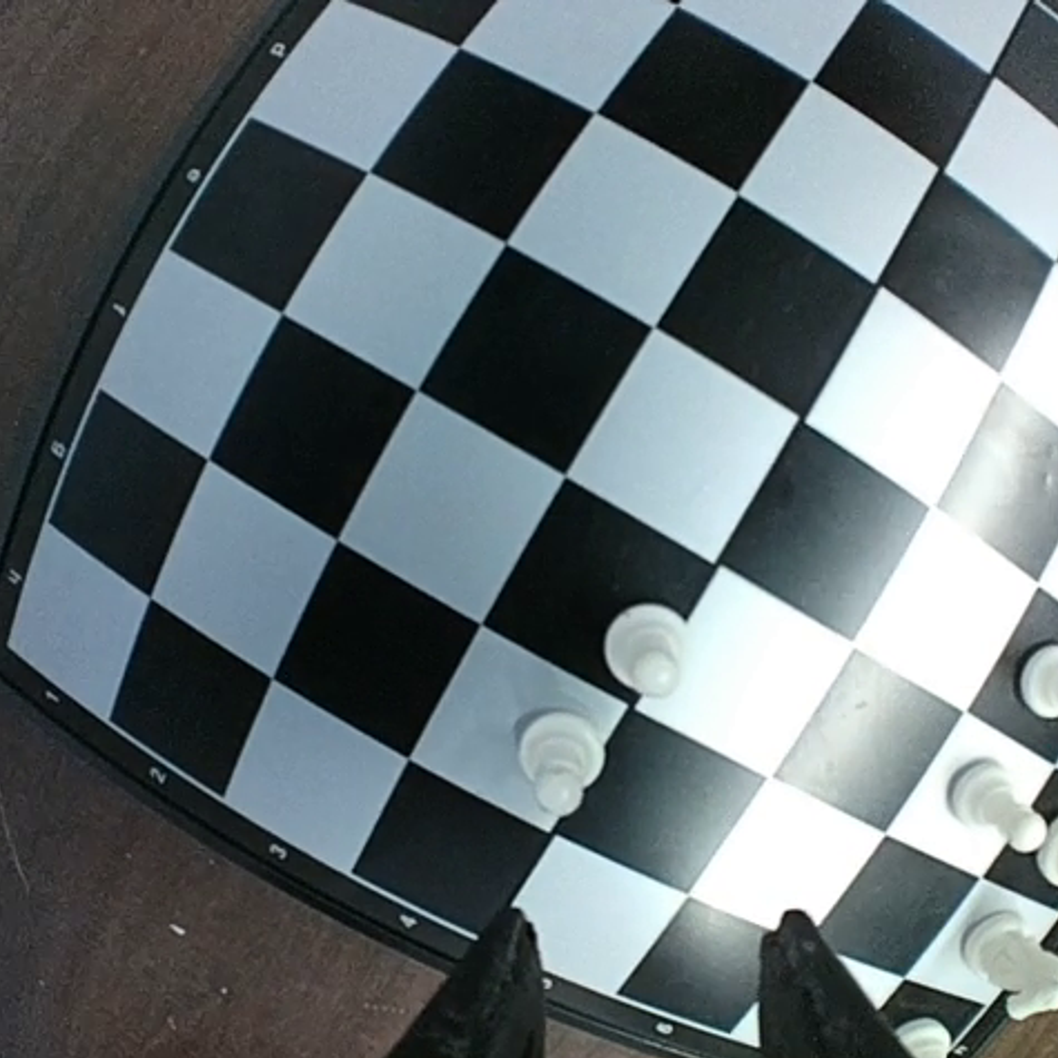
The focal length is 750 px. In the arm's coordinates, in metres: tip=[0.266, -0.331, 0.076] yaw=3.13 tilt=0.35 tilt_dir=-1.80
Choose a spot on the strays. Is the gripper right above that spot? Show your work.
Strays: at (642, 644)
Spot straight below the gripper: (632, 803)
Offset right in the image ≈ 0.002 m
Offset up in the image ≈ 0.034 m
Image right, in the arm's axes = (cos(yaw), sin(yaw)) = (cos(3.13), sin(3.13)) = (-1.000, 0.012)
Image up, in the arm's axes = (-sin(yaw), cos(yaw)) = (-0.012, -1.000)
Move = offset right × image right + offset up × image up = 0.002 × (-1.000, 0.012) + 0.034 × (-0.012, -1.000) = (-0.002, -0.034) m
Goal = tip + move = (0.266, -0.331) + (-0.002, -0.034) = (0.264, -0.365) m
Length of the move = √((-0.002)² + (-0.034)²) = 0.034 m
Lined up (within 0.02 m)? 0.034 ≥ 0.02, so no
